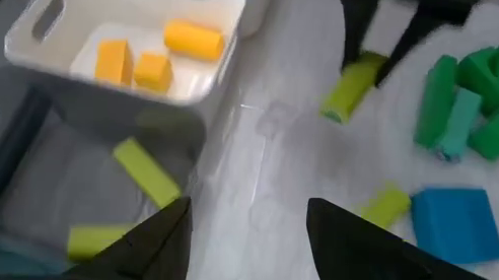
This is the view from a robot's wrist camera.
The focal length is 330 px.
If you had to point to where the green block at (x=435, y=108) isn't, would you point right or left of centre?
[A] left
[B] right
[A]

To shrink the gap between the green block at (x=435, y=108) and the yellow block at (x=194, y=41), which way in the picture should the green block at (x=435, y=108) be slid, right or left?
[A] right
[B] left
[B]

To check whether a tray fits between them, you run a ruler from the yellow cube at (x=153, y=72) toward the blue block at (x=453, y=221). Which way in the picture does it point, right or left?
[A] left
[B] right
[B]

Treating the picture as a map oriented with south at the top, which is further south: the green block at (x=435, y=108) or the yellow block at (x=194, y=41)?
[A] the green block
[B] the yellow block
[B]

A lid slides in horizontally and hides the yellow block at (x=194, y=41) only after hiding the blue block at (x=453, y=221). From which side of the image does it enter: right or left?
[A] left
[B] right
[B]

